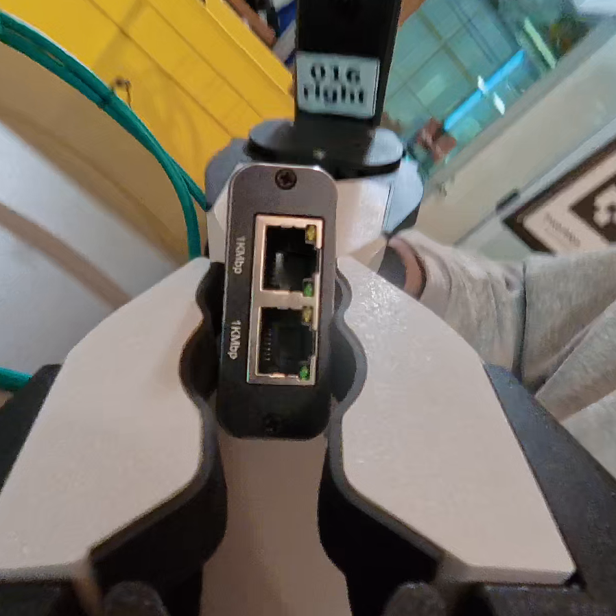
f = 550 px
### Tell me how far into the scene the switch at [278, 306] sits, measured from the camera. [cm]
About 10.8 cm

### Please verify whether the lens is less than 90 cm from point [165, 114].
Yes

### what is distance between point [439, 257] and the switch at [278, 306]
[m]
About 0.331 m

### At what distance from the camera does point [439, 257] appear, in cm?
About 42.1 cm

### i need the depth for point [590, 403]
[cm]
About 38.7 cm

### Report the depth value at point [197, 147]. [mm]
About 418 mm

